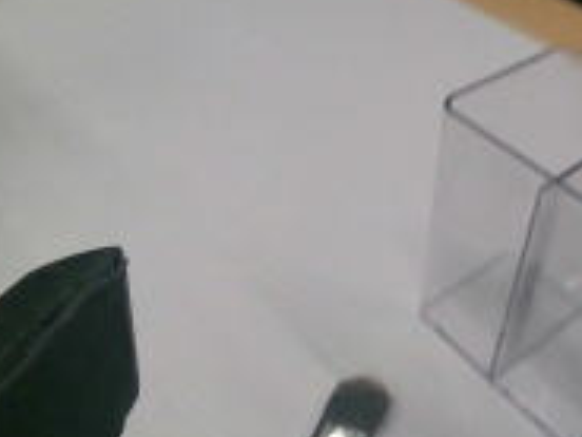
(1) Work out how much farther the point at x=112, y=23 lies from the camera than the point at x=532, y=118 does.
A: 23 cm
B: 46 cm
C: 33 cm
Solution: A: 23 cm
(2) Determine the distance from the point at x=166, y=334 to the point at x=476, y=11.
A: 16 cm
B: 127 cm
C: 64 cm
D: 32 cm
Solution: D: 32 cm
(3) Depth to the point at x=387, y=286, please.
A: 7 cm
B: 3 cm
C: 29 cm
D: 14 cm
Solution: C: 29 cm
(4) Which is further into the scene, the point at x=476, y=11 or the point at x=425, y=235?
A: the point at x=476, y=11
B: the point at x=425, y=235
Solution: A: the point at x=476, y=11
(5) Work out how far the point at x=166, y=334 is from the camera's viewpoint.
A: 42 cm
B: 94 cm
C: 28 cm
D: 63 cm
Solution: C: 28 cm
